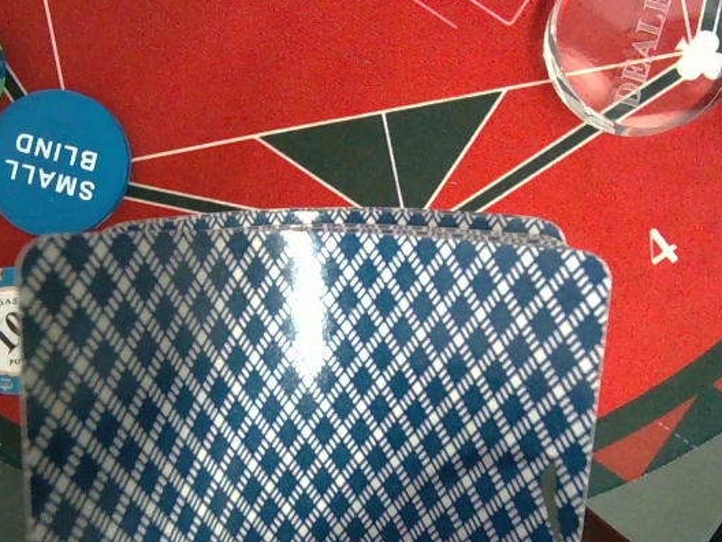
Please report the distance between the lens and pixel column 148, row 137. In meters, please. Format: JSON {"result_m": 0.174}
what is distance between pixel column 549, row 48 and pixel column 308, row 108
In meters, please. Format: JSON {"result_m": 0.080}
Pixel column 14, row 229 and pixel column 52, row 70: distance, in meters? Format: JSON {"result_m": 0.055}
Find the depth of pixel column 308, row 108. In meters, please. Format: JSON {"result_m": 0.176}
